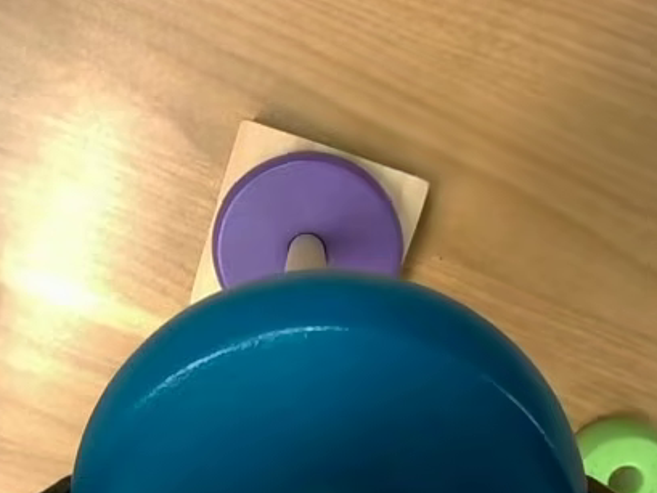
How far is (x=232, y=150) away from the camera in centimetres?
26.3

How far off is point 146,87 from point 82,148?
4.0cm

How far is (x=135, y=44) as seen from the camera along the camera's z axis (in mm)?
272

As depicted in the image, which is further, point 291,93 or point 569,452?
point 291,93

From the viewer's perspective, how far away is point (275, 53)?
0.27m

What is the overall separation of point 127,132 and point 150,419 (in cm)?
23.3

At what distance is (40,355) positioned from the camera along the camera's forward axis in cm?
29.6

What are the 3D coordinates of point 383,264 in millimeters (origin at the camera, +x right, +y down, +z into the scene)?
(22, 7, 252)

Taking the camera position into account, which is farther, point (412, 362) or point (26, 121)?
point (26, 121)

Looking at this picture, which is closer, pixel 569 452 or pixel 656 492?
pixel 569 452

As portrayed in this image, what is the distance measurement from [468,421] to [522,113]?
237 mm

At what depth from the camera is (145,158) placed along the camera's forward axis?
11.05 inches

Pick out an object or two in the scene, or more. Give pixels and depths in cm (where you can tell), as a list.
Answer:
- peg [297, 252]: 22.9 cm
- light green ring [627, 458]
- dark blue ring [341, 344]

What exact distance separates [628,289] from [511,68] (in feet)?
0.39

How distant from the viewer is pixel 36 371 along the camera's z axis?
297 mm

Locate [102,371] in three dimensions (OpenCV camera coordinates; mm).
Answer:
(-109, 61, 297)

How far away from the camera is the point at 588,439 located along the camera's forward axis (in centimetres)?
29.6

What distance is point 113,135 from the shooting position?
0.914ft
